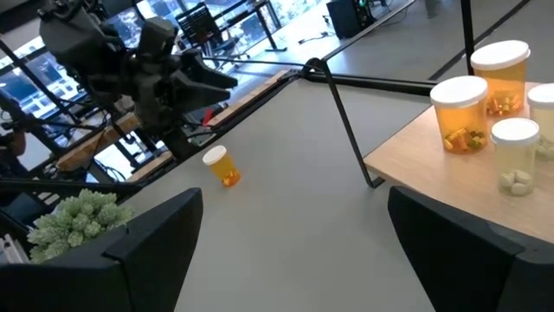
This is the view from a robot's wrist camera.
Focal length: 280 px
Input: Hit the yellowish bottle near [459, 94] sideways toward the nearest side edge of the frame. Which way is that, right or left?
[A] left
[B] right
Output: [B] right
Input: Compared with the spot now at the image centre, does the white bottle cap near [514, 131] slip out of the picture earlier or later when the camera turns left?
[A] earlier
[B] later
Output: [A] earlier
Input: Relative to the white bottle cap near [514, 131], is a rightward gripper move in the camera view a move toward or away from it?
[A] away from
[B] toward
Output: [B] toward
